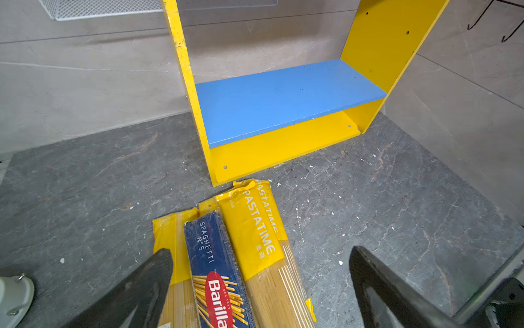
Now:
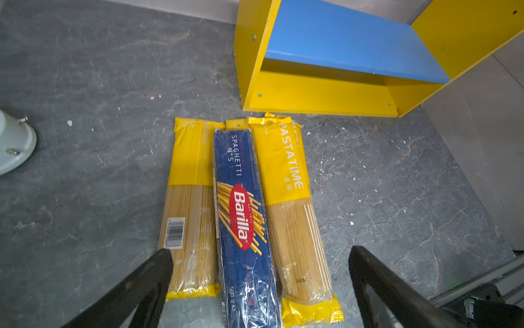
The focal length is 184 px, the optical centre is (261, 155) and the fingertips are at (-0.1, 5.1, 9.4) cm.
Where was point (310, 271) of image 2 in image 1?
out of view
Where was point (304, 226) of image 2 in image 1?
[283, 291]
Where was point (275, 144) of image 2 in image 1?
[243, 214]
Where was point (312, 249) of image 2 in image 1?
[294, 315]
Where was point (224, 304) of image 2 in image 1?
out of view
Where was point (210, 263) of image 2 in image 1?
out of view
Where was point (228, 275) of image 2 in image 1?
out of view
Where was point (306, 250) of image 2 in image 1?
[288, 318]
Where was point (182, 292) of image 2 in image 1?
out of view
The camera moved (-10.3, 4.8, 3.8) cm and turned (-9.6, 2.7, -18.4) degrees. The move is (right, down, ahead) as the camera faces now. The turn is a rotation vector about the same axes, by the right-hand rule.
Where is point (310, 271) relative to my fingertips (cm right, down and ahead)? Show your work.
In image 1: out of view, so can't triangulate
Depth by eye ≈ 24.9 cm
Right of the camera ≈ 6.6 cm
Down from the camera ≈ 14.7 cm
Offset = (right, down, depth) - fingertips = (6.6, 14.7, 24.9) - (-0.1, 5.1, 9.4) = (6.7, 9.6, 15.5) cm
Would closing now pinch that exact spot? no
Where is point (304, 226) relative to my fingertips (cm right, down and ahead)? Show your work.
In image 1: (283, 291)
Lens distortion: small
Corrected for the turn = (283, 291) rotated by (9.6, -2.7, 18.4) degrees = (238, 247)
Disparity in x = 238 - 304 = -66 px
Pixels from centre = 238 - 261 = -23 px
Depth = (focal length * move right - pixels from centre * move ahead) / disparity = (184 * (-10.3) - (-23) * 3.8) / (-66) = (-1895.2 - (-87.4)) / (-66) = -1807.8 / (-66) = 27.4 cm
Right of the camera ≈ 6.4 cm
Down from the camera ≈ 9.8 cm
Offset = (right, down, depth) - fingertips = (6.4, 9.8, 27.4) - (-0.1, 5.1, 9.4) = (6.5, 4.7, 18.0) cm
Would closing now pinch that exact spot? no
